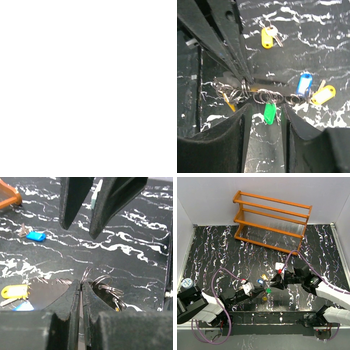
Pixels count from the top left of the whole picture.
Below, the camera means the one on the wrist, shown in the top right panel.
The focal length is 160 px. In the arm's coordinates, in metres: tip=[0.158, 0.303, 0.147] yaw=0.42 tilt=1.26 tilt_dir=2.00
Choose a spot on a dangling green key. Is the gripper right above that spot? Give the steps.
Dangling green key: at (269, 112)
Going straight down, the gripper lands at: (269, 126)
Gap right in the picture ≈ -0.001 m
Gap up in the picture ≈ 0.020 m
Picture right, in the arm's axes = (cos(yaw), sin(yaw)) = (cos(0.42), sin(0.42)) = (0.913, 0.408)
Picture up, in the arm's axes = (-sin(yaw), cos(yaw)) = (-0.408, 0.913)
Move = gap right · picture right + gap up · picture up = -0.001 · (0.913, 0.408) + 0.020 · (-0.408, 0.913) = (-0.009, 0.018) m
Goal = tip + move = (0.158, 0.303) + (-0.009, 0.018) = (0.149, 0.321) m
Distance to move = √((-0.009)² + 0.018²) = 0.02012 m
Lined up (within 0.02 m)? 0.02012 ≥ 0.02, so no
